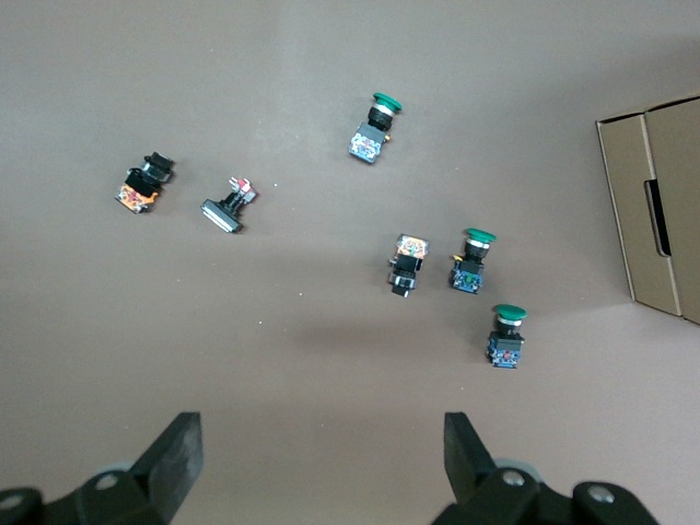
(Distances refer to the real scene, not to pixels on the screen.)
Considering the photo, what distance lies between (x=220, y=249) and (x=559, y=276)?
17.46 inches

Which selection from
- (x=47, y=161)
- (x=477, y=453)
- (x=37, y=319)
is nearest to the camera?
(x=477, y=453)

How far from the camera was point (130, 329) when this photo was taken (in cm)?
56.8

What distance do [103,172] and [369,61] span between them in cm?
36.1

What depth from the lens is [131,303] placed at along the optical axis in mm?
562

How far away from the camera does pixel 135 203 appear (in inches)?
20.43

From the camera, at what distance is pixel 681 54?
0.506 metres

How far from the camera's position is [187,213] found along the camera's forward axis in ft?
1.777

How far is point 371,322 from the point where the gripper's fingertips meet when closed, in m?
0.402

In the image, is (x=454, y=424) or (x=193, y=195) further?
(x=193, y=195)

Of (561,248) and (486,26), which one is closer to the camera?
(486,26)

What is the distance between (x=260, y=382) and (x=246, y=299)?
4.66 inches

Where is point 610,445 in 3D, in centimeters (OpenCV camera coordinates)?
(36.3, 25.6, 59.1)

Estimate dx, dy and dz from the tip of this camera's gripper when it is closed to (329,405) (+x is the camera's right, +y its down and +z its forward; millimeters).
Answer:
(-21, 135, 421)

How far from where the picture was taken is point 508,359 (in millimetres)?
540

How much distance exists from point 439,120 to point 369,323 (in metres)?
0.272

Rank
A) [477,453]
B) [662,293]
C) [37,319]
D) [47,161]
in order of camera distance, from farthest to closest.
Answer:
1. [37,319]
2. [47,161]
3. [662,293]
4. [477,453]

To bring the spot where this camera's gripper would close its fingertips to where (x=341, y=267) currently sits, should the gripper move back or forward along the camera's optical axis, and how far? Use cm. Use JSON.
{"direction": "forward", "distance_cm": 38.8}

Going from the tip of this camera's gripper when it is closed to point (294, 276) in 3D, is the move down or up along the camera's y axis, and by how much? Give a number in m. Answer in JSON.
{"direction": "up", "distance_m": 0.044}

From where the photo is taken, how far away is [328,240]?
1.792ft

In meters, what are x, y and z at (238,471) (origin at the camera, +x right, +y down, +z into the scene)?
(-0.163, 0.298, 0.603)

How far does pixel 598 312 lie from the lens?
559 millimetres

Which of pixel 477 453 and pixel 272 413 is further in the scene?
pixel 272 413

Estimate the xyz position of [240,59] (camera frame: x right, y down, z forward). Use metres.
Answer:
(-0.137, -0.249, 0.511)

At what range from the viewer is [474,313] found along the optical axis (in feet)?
1.839

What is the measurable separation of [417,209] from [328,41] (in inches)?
9.06

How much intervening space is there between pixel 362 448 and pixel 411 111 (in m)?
0.459
